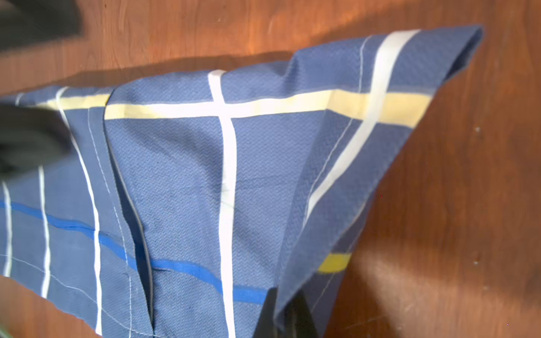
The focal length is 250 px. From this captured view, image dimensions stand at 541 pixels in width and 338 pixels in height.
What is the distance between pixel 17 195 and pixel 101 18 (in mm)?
220

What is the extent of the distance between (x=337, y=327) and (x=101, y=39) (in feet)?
0.842

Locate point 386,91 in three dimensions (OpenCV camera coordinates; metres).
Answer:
(0.042, -0.026, 0.088)

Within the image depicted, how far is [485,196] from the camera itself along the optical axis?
0.098 meters

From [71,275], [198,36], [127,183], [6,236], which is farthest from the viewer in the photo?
[6,236]

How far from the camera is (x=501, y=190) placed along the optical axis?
95 mm

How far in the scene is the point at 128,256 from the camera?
203 mm

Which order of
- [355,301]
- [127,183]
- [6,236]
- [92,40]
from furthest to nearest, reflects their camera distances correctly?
[6,236] → [92,40] → [127,183] → [355,301]

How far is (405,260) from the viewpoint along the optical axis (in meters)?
0.116

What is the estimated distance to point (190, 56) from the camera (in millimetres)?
165

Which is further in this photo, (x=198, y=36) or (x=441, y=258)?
(x=198, y=36)

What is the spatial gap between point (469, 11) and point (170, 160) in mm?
166

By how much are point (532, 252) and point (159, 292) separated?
0.212 metres

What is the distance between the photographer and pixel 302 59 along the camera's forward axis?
120mm

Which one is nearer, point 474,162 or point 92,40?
point 474,162

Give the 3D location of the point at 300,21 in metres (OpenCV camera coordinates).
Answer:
(0.016, -0.071, 0.127)

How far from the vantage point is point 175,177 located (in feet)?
0.536

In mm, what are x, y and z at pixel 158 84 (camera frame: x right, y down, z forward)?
(-70, -50, 163)

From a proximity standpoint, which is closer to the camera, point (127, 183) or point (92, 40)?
point (127, 183)

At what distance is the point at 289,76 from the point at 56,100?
0.217 m

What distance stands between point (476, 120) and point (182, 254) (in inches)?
6.90

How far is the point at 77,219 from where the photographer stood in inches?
9.53

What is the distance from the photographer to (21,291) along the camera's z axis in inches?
13.17
